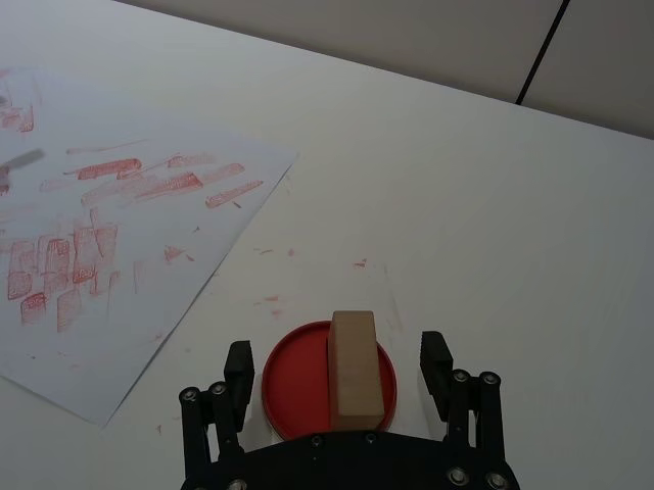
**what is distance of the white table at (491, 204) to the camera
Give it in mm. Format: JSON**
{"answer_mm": 281}

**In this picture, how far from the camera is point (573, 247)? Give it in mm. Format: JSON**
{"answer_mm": 263}

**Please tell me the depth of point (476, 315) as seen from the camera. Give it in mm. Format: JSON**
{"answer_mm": 237}

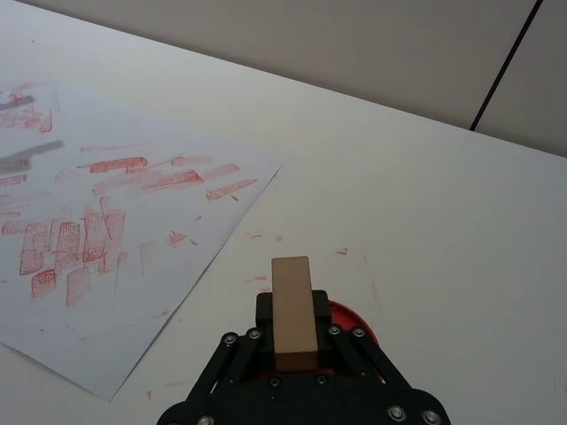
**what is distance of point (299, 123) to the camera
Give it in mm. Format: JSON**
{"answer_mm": 338}

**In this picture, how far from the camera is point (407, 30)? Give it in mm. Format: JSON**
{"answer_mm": 325}

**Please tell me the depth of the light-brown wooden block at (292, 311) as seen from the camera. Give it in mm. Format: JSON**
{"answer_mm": 149}

